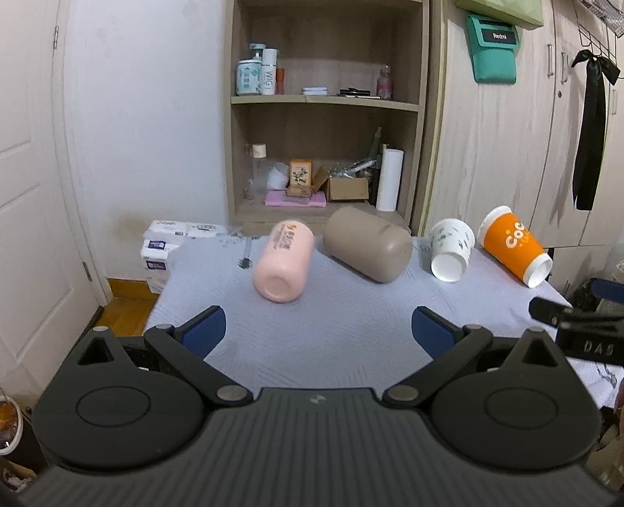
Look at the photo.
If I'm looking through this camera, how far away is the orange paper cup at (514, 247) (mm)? Maybe 382 mm.
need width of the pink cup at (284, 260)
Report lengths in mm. 56 mm, roughly.
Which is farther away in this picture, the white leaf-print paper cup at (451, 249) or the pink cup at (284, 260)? The white leaf-print paper cup is the more distant one.
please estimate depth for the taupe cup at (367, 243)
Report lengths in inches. About 13.8 in.
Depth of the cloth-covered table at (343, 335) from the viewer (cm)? Around 28.7 cm.
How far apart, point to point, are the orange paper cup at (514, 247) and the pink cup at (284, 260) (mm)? 354 mm or so.
